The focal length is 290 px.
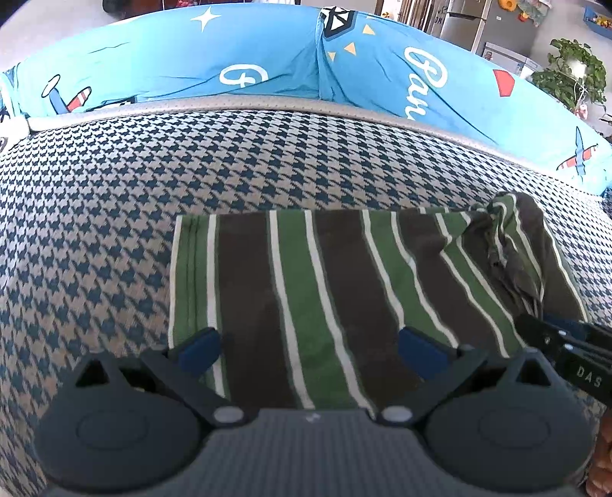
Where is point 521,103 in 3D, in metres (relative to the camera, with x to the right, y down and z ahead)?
(0.402, -0.308, 0.369)

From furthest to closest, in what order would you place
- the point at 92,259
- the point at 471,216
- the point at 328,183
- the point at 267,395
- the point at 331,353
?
the point at 328,183, the point at 471,216, the point at 92,259, the point at 331,353, the point at 267,395

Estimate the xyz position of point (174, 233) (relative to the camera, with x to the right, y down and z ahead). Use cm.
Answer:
(-11.8, -2.7, 22.3)

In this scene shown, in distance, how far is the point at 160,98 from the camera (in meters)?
0.38

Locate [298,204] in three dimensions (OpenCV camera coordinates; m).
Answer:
(-0.012, -0.056, 0.261)

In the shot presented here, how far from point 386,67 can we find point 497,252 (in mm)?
335

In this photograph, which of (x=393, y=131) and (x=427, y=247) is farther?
(x=393, y=131)

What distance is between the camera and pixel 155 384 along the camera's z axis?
7.2cm

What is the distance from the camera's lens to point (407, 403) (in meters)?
0.06

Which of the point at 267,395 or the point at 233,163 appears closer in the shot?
the point at 267,395

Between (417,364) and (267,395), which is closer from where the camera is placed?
(417,364)

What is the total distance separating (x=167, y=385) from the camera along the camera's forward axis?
66 millimetres

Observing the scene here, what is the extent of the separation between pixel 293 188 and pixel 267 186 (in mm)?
26

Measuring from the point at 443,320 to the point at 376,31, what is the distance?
433 mm

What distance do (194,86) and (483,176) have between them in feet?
1.56

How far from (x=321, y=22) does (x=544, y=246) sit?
431mm

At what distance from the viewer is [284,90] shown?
38.6 cm

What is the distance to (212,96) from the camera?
0.38m

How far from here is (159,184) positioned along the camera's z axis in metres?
0.26

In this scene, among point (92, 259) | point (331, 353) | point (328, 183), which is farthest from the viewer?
point (328, 183)

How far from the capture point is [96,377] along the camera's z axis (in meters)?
0.07

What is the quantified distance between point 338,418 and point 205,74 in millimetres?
494

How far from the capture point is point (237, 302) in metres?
0.18
